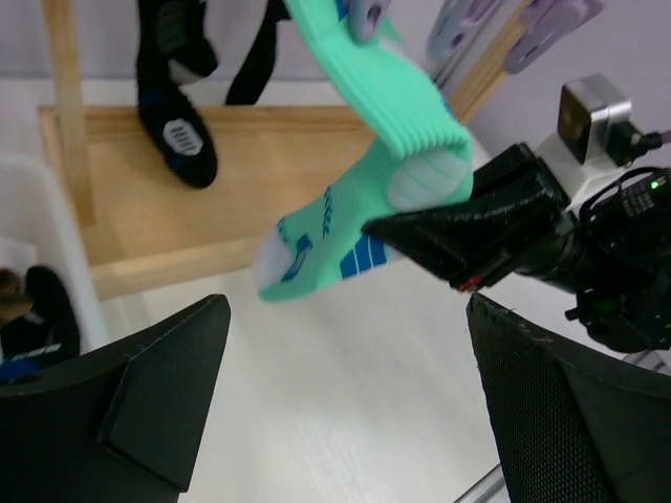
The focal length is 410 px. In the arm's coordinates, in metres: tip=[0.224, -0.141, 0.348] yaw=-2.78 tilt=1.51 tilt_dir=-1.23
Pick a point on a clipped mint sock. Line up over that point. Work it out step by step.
Clipped mint sock: at (318, 246)
Going straight down, the gripper lands at: (215, 458)
Gap right in the picture ≈ 0.025 m
Gap up in the picture ≈ 0.115 m
Picture right, in the arm's axes = (cos(yaw), sin(yaw)) = (cos(-2.78), sin(-2.78)) = (-0.935, -0.354)
Picture up, in the arm's axes = (-sin(yaw), cos(yaw)) = (0.354, -0.935)
Move = gap right · picture right + gap up · picture up = 0.025 · (-0.935, -0.354) + 0.115 · (0.354, -0.935) = (0.017, -0.116) m
Goal = tip + move = (0.224, -0.141) + (0.017, -0.116) = (0.241, -0.257) m
Distance to move = √(0.017² + (-0.116)²) = 0.117 m
Already lined up (within 0.02 m)? 0.117 ≥ 0.02, so no
